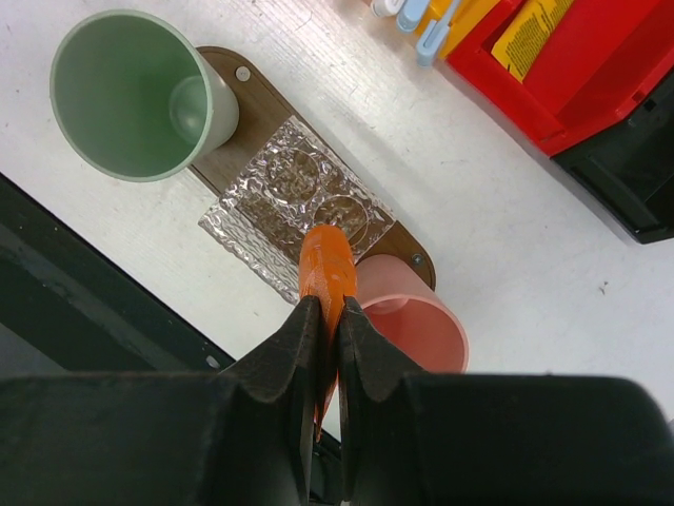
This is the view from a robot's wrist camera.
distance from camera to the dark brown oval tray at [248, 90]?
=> Approx. 33.9 centimetres
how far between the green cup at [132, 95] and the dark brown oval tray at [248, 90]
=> Approx. 9.1 centimetres
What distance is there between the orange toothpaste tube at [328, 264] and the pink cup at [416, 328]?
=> Approx. 18.8 centimetres
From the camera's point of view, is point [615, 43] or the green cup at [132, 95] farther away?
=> Point [615, 43]
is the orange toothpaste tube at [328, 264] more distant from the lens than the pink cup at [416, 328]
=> Nope
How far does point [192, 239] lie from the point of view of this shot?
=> Approx. 40.5 centimetres
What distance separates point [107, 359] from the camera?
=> Approx. 44.5 centimetres
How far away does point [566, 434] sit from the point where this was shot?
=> Approx. 3.0 centimetres
